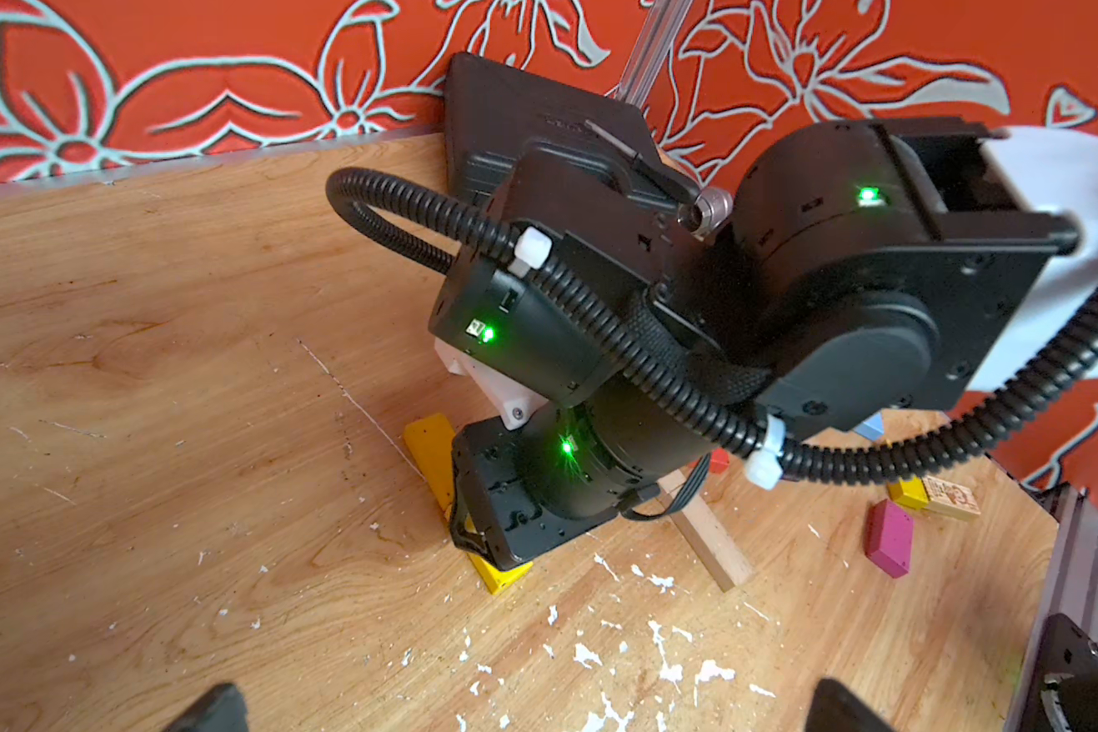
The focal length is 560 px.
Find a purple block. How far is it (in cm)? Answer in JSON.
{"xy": [892, 524], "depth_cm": 48.5}
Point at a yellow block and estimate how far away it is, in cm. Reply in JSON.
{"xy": [430, 434], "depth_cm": 38.3}
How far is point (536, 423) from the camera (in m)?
0.271
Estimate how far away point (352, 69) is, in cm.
54.1
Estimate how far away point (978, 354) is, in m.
0.170
